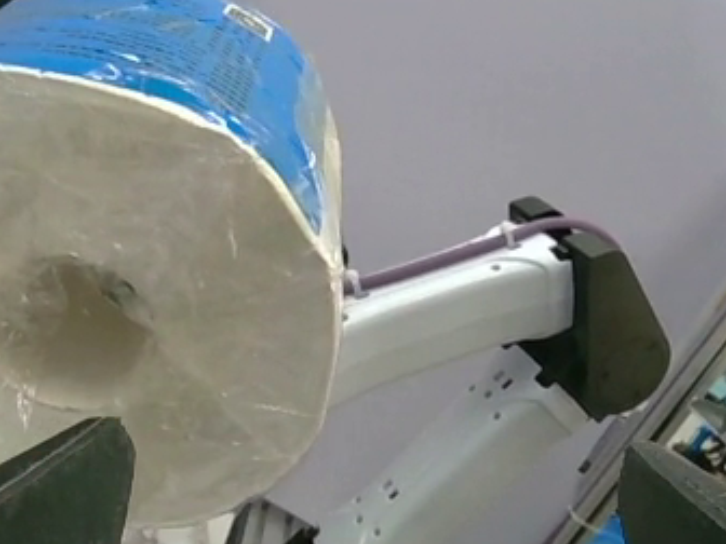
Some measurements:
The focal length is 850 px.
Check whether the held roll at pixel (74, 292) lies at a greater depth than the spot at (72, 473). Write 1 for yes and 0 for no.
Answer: 1
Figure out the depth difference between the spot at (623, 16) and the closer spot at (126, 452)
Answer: Approximately 63.0cm
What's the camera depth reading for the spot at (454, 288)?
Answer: Approximately 46.1cm
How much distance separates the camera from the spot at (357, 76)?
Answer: Approximately 79.7cm
